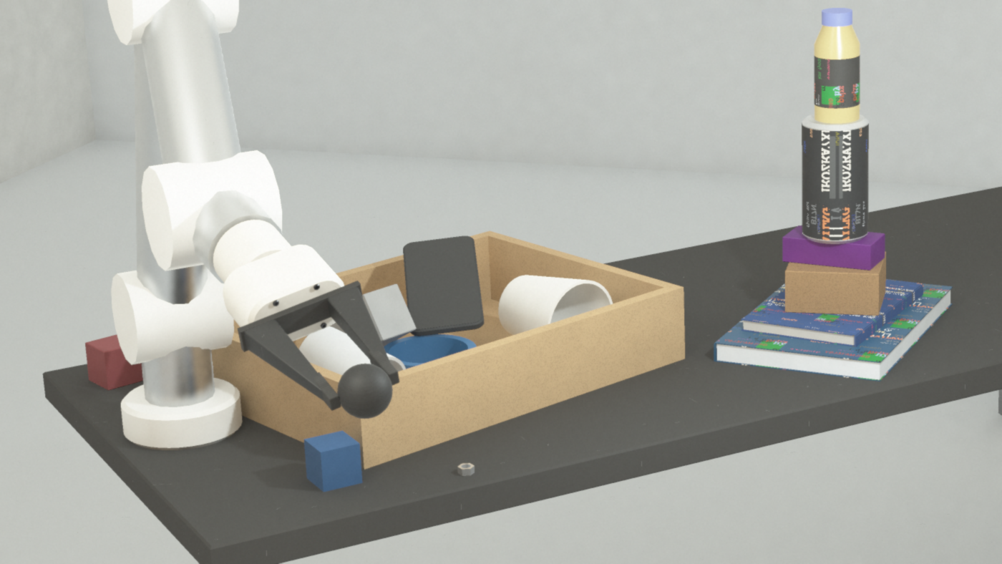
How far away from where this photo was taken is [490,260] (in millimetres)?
2415

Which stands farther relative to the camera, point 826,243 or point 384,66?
point 384,66

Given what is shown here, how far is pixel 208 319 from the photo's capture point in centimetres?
203.6

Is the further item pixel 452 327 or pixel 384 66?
pixel 384 66

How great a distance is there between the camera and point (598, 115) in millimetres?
5756

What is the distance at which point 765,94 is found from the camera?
18.290 ft

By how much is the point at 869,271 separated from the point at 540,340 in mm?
361

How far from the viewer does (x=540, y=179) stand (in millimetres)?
5705

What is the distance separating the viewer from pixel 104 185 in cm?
584.1

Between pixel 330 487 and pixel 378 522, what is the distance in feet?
0.209

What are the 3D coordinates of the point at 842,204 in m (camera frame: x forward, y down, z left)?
(2.210, -0.077, -0.338)

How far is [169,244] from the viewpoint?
1.771m

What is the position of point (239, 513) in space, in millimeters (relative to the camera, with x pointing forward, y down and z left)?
(1904, 198, 223)

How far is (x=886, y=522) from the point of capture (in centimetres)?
357.1

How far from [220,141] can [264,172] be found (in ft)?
0.153

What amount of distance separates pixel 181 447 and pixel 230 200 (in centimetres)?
36.7

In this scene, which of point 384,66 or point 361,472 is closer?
point 361,472
